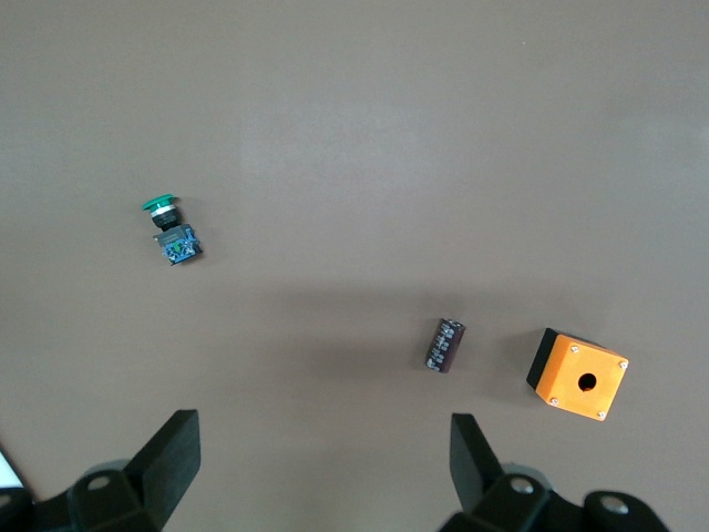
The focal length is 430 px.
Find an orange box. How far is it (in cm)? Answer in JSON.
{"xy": [577, 374], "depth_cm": 48.2}
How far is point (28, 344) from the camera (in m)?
0.55
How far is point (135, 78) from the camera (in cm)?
50.3
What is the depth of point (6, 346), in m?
0.55
